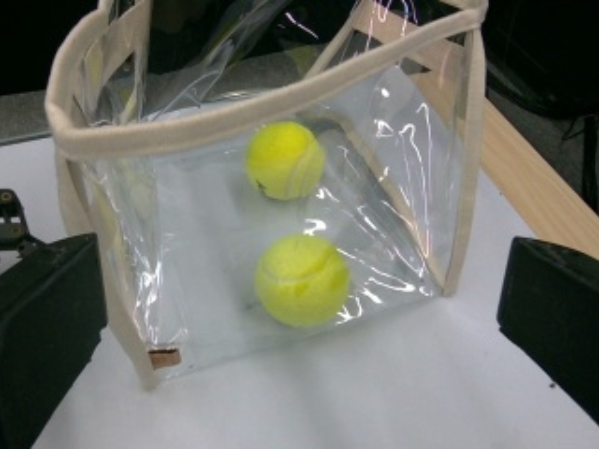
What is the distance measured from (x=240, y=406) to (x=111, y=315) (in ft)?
0.443

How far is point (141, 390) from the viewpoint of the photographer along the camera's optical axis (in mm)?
273

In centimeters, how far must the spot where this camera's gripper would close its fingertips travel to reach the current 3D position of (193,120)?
5.1

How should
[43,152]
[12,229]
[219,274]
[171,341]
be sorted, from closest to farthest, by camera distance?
[12,229]
[171,341]
[219,274]
[43,152]

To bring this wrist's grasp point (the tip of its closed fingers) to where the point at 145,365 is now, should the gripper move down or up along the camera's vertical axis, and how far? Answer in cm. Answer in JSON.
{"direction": "down", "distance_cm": 7.9}

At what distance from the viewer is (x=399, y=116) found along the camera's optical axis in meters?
0.447

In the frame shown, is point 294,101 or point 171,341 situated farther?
point 171,341

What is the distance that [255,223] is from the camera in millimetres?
357

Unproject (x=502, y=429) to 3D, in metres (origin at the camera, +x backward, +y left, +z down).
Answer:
(-0.290, -0.139, 0.141)

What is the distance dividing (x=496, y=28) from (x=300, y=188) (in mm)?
1399

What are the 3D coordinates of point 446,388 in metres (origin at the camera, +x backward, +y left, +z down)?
(-0.300, -0.105, 0.117)

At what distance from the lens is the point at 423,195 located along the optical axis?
39.1 centimetres

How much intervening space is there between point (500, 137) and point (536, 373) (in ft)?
0.893

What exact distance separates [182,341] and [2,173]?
23.2 centimetres

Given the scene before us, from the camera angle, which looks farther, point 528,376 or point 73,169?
point 528,376

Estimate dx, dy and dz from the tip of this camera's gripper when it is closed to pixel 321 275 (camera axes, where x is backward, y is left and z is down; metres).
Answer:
(-0.157, -0.014, 0.027)

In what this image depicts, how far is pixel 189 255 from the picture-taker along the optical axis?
33.3 centimetres

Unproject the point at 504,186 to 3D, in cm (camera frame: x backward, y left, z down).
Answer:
(-43.8, -21.1, -4.0)

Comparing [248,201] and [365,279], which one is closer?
[365,279]

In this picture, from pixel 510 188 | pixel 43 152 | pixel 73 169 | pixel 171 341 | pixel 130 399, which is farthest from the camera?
pixel 510 188

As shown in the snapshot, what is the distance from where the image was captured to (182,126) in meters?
0.120

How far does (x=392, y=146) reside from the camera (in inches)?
16.61

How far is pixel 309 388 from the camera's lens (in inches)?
11.34

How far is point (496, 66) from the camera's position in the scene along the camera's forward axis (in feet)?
5.034

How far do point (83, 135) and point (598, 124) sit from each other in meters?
1.756

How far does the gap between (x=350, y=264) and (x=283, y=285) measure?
9.4 cm

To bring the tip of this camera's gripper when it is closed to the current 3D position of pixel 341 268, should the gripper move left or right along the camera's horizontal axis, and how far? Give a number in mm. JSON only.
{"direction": "right", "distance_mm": 28}
